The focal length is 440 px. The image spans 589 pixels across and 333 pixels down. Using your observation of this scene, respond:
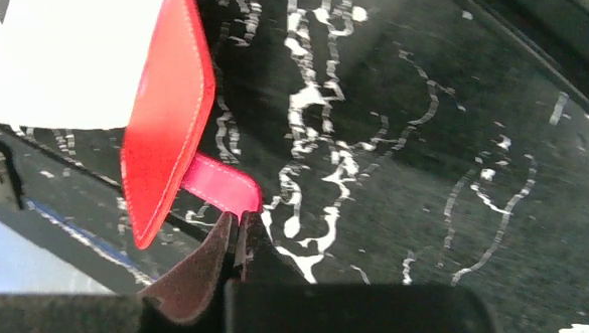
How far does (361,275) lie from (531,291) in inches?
2.83

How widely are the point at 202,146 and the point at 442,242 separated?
121 mm

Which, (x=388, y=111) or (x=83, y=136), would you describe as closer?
(x=388, y=111)

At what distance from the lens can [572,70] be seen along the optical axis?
105 mm

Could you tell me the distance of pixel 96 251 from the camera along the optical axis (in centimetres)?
33.9

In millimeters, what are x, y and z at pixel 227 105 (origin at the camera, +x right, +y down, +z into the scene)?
(-31, -28, 200)

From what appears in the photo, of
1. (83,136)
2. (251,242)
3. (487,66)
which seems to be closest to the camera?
(251,242)

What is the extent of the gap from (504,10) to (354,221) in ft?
0.38

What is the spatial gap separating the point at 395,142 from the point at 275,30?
0.06 metres

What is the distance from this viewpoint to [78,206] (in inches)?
12.55

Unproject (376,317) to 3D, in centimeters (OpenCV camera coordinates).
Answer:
(0.6, 1.1, 3.2)

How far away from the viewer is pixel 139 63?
0.19 m

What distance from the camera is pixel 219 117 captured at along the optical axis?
20.6cm

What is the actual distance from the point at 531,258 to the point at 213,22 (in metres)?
0.16

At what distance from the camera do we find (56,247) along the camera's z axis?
0.37m

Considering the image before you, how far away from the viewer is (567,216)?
0.16 m

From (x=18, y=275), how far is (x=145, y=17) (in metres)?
0.41

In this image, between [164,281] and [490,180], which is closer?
[164,281]

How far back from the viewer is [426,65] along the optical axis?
152 mm

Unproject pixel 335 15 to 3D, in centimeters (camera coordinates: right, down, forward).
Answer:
(1.4, -5.4, 15.6)

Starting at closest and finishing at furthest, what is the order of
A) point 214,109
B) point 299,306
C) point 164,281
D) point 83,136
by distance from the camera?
point 299,306 < point 164,281 < point 214,109 < point 83,136

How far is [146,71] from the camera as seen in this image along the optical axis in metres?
0.19
